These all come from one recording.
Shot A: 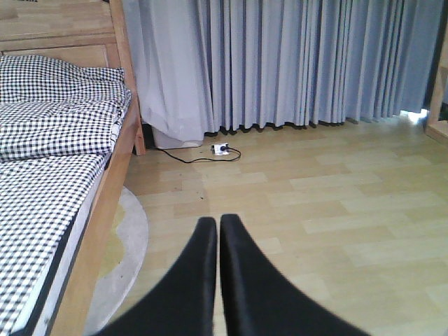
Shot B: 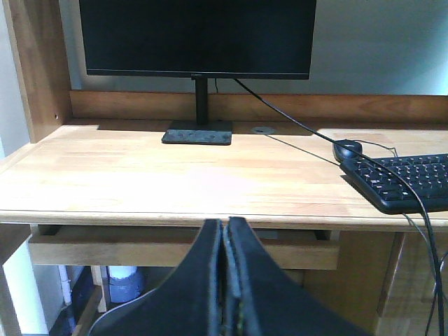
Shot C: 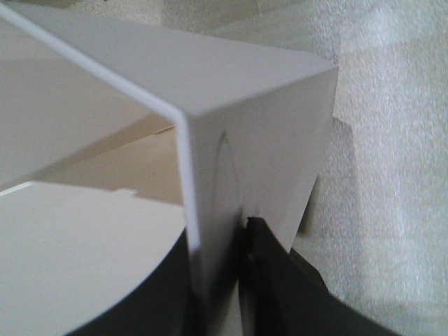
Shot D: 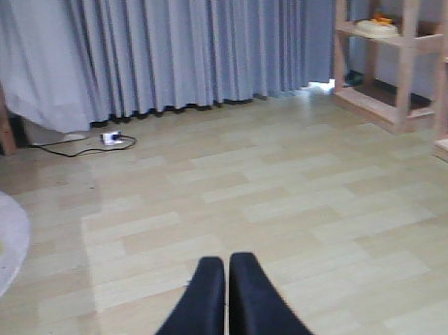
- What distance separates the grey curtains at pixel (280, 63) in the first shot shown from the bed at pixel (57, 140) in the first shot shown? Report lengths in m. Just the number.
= 1.65
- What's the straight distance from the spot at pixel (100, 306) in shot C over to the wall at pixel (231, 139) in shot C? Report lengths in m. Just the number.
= 0.27
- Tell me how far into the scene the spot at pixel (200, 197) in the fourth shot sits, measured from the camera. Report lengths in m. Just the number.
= 2.06
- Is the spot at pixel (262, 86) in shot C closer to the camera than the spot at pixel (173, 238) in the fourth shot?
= Yes
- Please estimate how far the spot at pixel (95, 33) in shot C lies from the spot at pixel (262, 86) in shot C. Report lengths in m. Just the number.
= 0.06
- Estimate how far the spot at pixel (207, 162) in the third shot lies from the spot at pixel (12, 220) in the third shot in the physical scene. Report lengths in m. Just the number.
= 0.36
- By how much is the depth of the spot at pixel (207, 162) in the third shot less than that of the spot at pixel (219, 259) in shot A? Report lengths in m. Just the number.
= 0.04
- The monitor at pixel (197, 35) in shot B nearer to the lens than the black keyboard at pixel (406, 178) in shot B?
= No
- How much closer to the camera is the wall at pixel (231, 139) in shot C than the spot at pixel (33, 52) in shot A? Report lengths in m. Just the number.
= 1.91
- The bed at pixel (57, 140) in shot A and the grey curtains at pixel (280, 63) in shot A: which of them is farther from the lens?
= grey curtains
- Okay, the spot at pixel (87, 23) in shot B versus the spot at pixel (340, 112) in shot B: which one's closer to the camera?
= spot at pixel (87, 23) in shot B
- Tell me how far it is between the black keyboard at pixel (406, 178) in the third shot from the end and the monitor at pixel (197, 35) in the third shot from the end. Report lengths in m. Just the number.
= 0.53
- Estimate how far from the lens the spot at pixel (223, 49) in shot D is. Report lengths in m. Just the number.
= 2.98
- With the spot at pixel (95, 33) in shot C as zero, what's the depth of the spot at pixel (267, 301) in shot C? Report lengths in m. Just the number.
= -0.03
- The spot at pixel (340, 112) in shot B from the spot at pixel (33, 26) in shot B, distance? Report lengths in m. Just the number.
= 0.84
